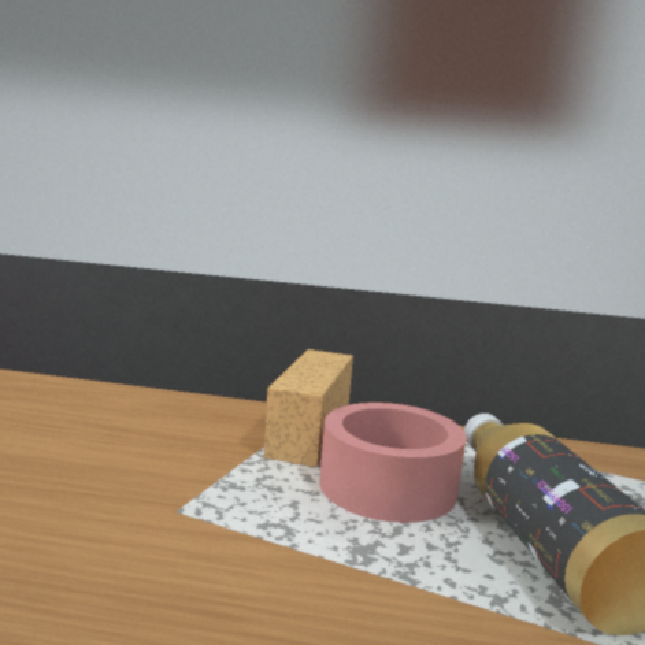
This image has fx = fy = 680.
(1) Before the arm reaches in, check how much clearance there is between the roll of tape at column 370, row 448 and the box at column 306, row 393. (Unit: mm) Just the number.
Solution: 7
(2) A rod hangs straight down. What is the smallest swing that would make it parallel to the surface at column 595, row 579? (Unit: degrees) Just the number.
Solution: 0
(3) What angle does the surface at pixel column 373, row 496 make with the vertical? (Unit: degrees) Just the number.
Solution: 0
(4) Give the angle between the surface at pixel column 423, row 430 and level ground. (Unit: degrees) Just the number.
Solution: 90
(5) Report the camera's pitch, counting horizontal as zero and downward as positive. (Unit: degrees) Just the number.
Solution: 13
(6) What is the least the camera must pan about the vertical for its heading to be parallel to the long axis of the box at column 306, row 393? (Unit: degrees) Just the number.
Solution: 12
